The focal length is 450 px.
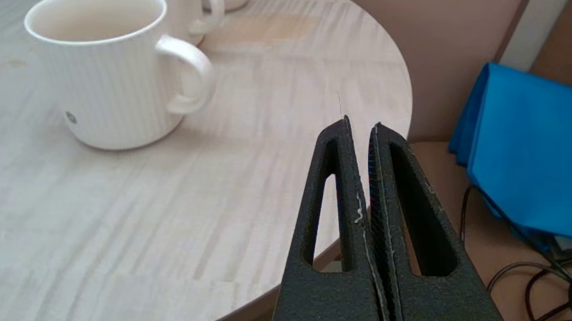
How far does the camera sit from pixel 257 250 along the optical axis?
0.267 metres

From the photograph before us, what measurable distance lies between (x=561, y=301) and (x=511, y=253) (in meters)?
0.089

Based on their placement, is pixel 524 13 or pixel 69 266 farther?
pixel 524 13

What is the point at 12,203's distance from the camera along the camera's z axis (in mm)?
294

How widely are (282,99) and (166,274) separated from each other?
7.17 inches

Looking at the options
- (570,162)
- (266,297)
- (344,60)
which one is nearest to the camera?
(266,297)

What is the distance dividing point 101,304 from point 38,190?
10.1 cm

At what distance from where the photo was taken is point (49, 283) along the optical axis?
25.3cm

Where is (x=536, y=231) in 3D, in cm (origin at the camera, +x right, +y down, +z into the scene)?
(34.2, 9.7, 58.5)

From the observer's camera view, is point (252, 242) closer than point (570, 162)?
Yes

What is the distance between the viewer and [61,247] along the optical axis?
0.271 m

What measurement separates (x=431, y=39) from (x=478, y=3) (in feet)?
0.294

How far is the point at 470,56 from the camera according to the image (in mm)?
734

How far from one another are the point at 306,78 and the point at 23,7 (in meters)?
0.318

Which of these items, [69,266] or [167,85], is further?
[167,85]

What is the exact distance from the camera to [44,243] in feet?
0.893

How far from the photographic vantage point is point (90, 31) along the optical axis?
0.342 m

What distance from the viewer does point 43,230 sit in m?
0.279

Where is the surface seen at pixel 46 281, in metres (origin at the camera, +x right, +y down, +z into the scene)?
(-0.128, 0.065, 0.255)

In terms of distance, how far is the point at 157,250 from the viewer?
0.881 ft

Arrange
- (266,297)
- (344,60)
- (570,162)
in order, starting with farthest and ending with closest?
(570,162)
(344,60)
(266,297)

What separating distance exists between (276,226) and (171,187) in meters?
0.077

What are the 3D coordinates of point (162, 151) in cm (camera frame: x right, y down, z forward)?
(-8.7, -0.6, 33.1)
